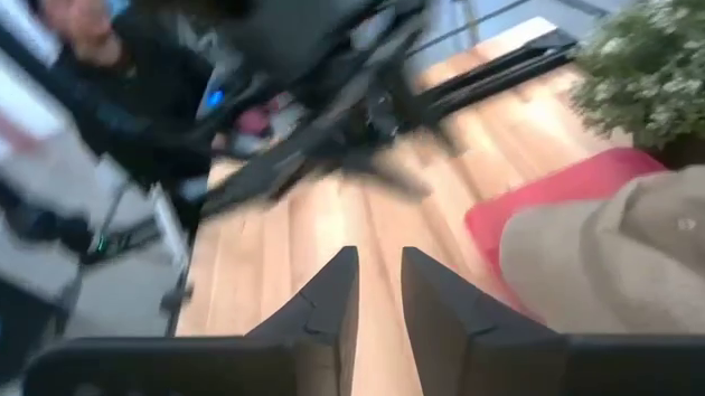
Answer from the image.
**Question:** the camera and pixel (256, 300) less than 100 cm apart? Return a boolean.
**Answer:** true

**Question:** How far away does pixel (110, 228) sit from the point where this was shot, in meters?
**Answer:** 0.760 m

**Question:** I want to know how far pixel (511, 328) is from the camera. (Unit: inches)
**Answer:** 2.4 in

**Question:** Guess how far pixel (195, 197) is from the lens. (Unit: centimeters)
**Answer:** 70.6 cm

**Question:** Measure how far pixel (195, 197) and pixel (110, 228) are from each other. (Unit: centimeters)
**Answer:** 22.4 cm

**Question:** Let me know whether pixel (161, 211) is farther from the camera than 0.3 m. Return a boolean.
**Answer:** true

